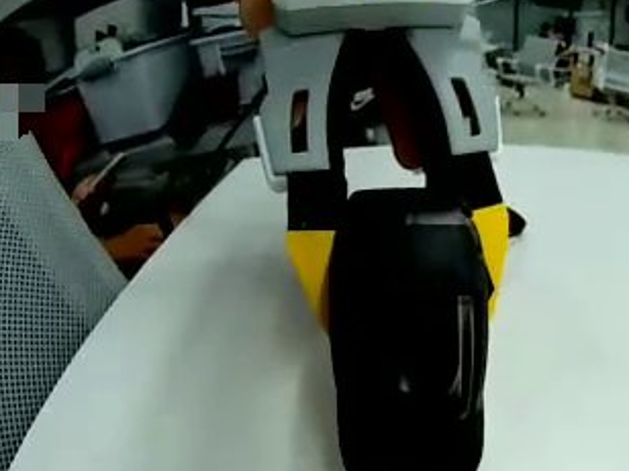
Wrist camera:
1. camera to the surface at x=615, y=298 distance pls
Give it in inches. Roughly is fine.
8 in.
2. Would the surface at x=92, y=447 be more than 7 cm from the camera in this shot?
yes
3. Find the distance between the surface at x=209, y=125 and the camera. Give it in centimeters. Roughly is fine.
The surface at x=209, y=125 sits about 118 cm away.
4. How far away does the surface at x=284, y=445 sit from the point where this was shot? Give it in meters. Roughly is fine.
About 0.16 m from the camera.
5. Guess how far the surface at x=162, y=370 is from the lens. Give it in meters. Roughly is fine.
Maybe 0.21 m.
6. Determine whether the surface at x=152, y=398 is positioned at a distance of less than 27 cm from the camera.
yes
